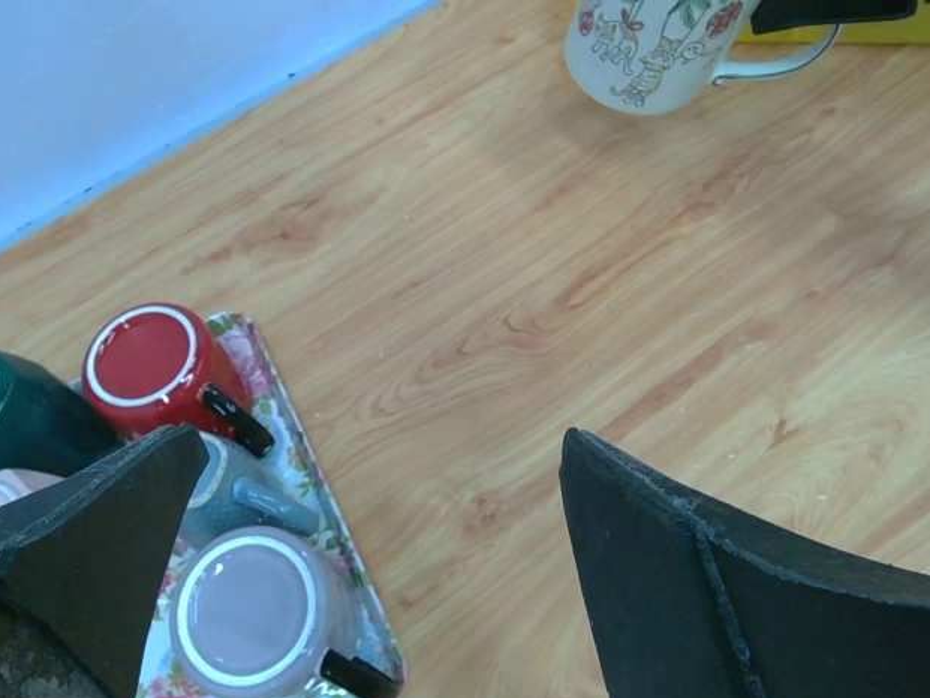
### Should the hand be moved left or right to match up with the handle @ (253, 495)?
left

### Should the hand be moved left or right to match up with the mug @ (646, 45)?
right

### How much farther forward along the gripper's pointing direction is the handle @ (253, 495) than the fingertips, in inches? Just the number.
3.5

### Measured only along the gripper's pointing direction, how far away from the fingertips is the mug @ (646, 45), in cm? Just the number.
32.0

